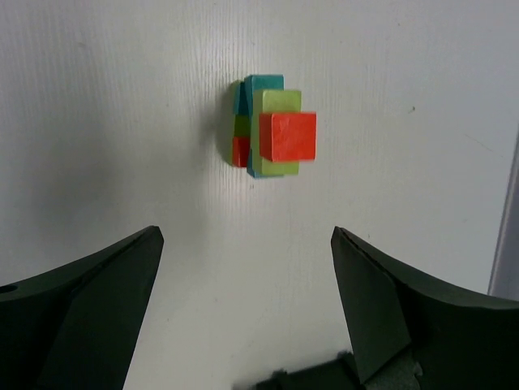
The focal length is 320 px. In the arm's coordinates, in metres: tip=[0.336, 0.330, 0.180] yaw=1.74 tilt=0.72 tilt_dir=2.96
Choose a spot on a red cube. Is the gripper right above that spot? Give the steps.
Red cube: pixel (287, 133)
Going straight down, the gripper lands at: (202, 180)
Offset right in the image ≈ 0.026 m
Offset up in the image ≈ 0.046 m
Image right, in the arm's axes = (cos(yaw), sin(yaw)) = (cos(1.74), sin(1.74)) = (-0.168, 0.986)
Image up, in the arm's axes = (-sin(yaw), cos(yaw)) = (-0.986, -0.168)
Move = offset right × image right + offset up × image up = 0.026 × (-0.168, 0.986) + 0.046 × (-0.986, -0.168) = (-0.050, 0.018) m
New position = tip + move = (0.336, 0.330) + (-0.050, 0.018) = (0.286, 0.348) m
Distance to move = √((-0.050)² + 0.018²) = 0.053 m
Lined up (within 0.02 m)? 0.053 ≥ 0.02, so no
